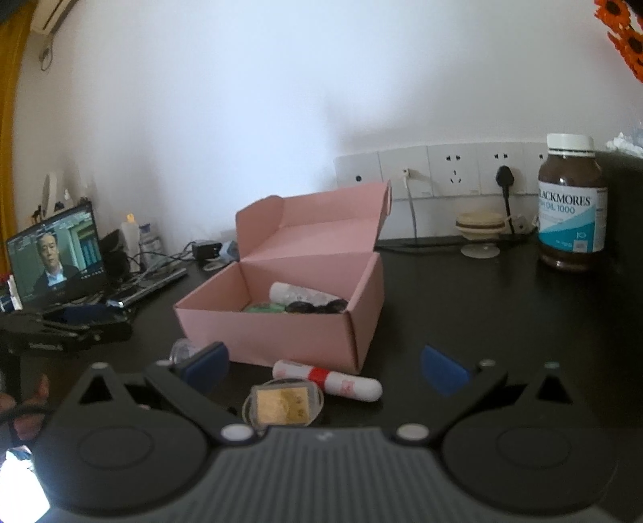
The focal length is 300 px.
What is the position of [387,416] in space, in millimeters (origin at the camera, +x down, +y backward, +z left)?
(93, -176, -42)

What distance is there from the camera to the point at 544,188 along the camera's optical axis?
270 millimetres

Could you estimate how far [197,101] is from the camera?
0.569 m

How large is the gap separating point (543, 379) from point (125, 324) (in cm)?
29.0

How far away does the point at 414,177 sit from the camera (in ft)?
1.554

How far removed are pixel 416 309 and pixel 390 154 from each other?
304 mm

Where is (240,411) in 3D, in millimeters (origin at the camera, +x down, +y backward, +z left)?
(103, -201, 62)

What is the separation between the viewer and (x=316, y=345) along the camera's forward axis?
21.3 cm

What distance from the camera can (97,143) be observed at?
75.0 cm

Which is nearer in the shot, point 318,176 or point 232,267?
point 232,267

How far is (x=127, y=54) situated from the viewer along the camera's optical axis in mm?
573

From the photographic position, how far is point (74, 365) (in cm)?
28.9

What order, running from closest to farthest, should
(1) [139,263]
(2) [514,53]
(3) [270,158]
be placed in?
(2) [514,53] → (3) [270,158] → (1) [139,263]

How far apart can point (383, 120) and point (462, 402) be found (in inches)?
19.70

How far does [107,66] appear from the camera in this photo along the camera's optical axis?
0.612 m

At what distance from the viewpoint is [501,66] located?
0.338m

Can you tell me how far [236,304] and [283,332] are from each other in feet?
0.481

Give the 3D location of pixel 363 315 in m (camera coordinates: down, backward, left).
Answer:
(0.032, -0.232, -0.033)

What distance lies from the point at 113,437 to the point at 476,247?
1.490ft

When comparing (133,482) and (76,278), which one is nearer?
(133,482)

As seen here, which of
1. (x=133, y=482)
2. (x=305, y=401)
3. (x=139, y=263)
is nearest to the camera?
(x=133, y=482)

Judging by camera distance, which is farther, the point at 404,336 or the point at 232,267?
the point at 232,267

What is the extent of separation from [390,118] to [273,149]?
237 mm
